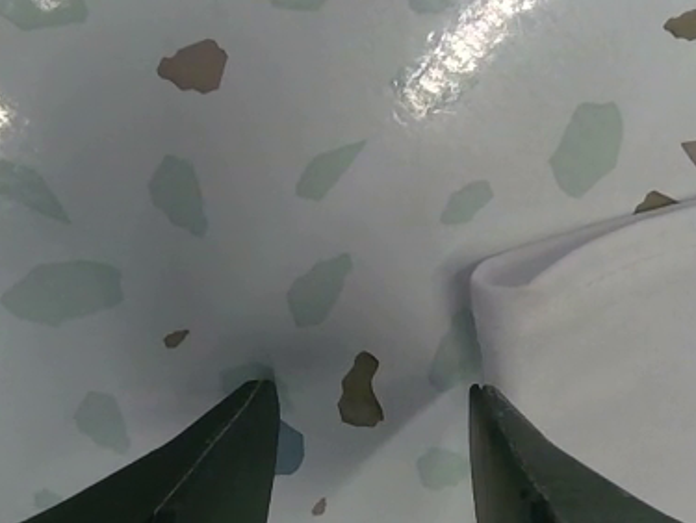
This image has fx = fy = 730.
- ok so the spot at pixel (166, 397) and the spot at pixel (244, 108), which one is further away from the camera in this shot
- The spot at pixel (166, 397).
- Tell me how far into the scene the spot at pixel (336, 306) sits, measured from the camera. Round it.
- Around 6 in.
- How far does the spot at pixel (630, 403) lie from the point of view of this shot? Round it.
- Around 7 in.
- Would the spot at pixel (360, 379) be more than 10 in from the camera in this shot? True or false?
- False.
- Measure the spot at pixel (630, 403) to the spot at pixel (296, 351), straight line. Round it.
- Around 3 in.
- So how far away from us is the spot at pixel (296, 351) in this picture? Round it.
- Around 6 in.
- Depth to the spot at pixel (151, 286), please. Round it.
- Around 5 in.
